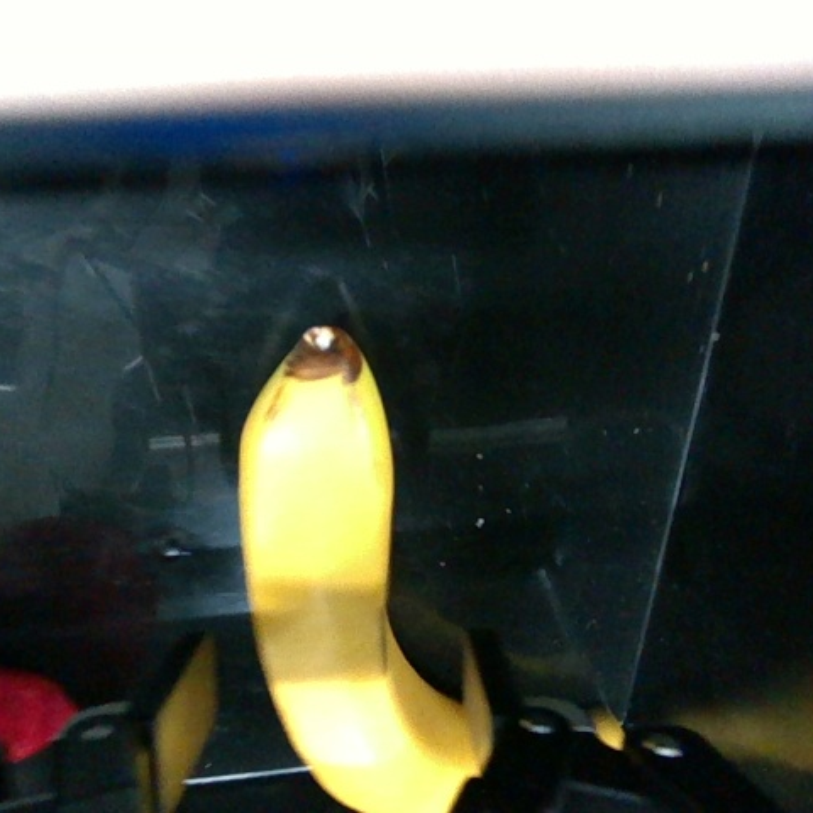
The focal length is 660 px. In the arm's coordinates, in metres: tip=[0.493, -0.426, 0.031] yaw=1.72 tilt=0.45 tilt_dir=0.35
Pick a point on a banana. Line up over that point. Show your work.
Banana: pixel (388, 746)
Spot straight below the gripper: (339, 659)
Error right in the picture ≈ 0.012 m
Error up in the picture ≈ -0.035 m
Picture right, in the arm's axes = (cos(yaw), sin(yaw)) = (cos(1.72), sin(1.72)) = (-0.149, 0.989)
Picture up, in the arm's axes = (-sin(yaw), cos(yaw)) = (-0.989, -0.149)
Move = error right · picture right + error up · picture up = 0.012 · (-0.149, 0.989) + (-0.035) · (-0.989, -0.149) = (0.033, 0.017) m
Goal = tip + move = (0.493, -0.426) + (0.033, 0.017) = (0.526, -0.409) m
Length of the move = √(0.033² + 0.017²) = 0.037 m
Lined up already (within 0.02 m)? 0.037 ≥ 0.02, so no
